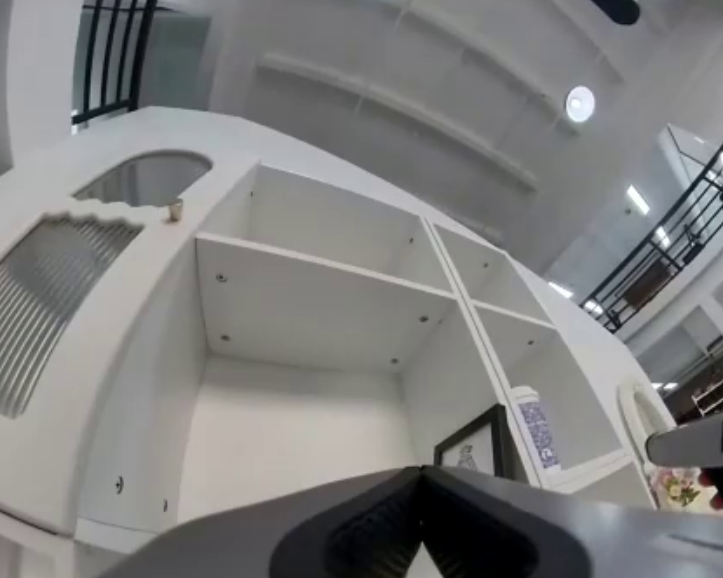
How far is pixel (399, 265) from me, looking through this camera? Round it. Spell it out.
seventy centimetres
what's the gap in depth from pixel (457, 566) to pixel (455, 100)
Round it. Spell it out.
three hundred twenty-two centimetres
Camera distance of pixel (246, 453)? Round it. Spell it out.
thirty-five centimetres
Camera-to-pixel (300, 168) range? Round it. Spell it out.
one hundred forty-seven centimetres
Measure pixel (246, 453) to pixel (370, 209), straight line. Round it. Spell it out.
fifty-five centimetres
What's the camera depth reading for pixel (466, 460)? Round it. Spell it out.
twenty-six centimetres
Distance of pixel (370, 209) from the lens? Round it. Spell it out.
sixty-three centimetres
